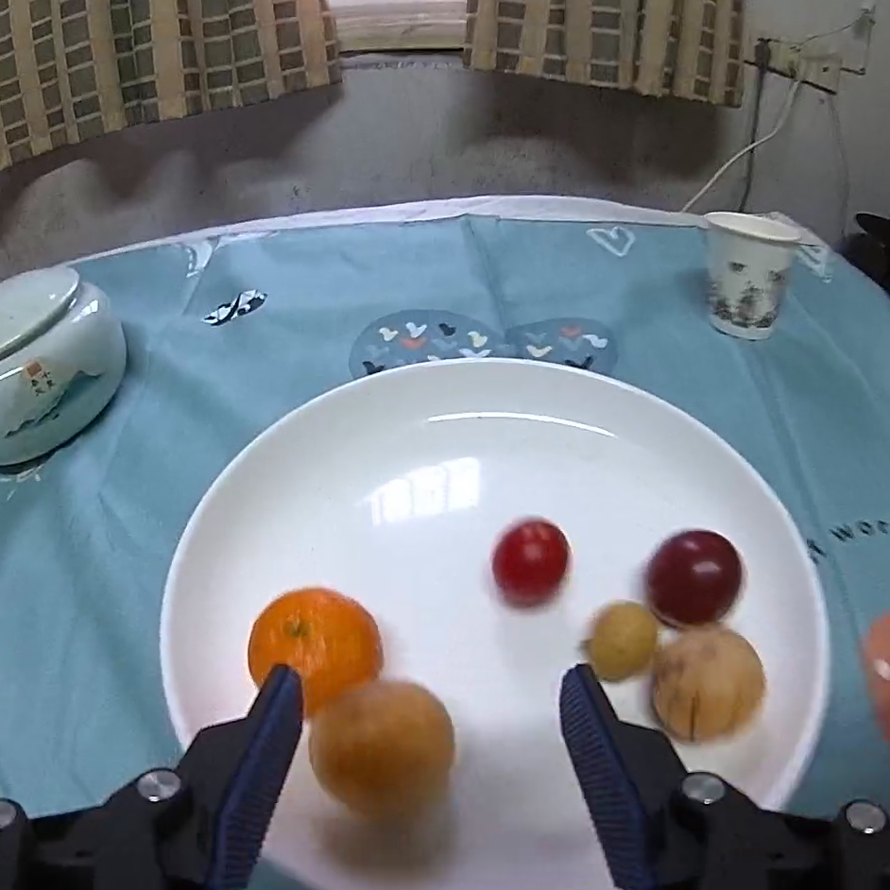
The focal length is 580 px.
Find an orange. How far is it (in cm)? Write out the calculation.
Position in the image: (316, 632)
Endpoints: (253, 678), (369, 614)
Size in pixels = sqrt((369 - 253)^2 + (678 - 614)^2) = 132 px
True size ≈ 4.4 cm
Depth = focal length * true size / size in pixels = 580 * 4.4 / 132 = 19.3 cm
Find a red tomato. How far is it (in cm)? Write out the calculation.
Position in the image: (531, 559)
Endpoints: (513, 526), (549, 598)
Size in pixels = sqrt((549 - 513)^2 + (598 - 526)^2) = 80 px
True size ≈ 3.0 cm
Depth = focal length * true size / size in pixels = 580 * 3.0 / 80 = 21.8 cm
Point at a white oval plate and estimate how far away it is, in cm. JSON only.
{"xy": [384, 491], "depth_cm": 26.4}
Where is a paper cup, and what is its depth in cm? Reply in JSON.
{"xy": [751, 252], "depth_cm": 31.5}
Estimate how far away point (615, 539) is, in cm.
24.6
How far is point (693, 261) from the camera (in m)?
0.426
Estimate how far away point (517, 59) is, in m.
0.638
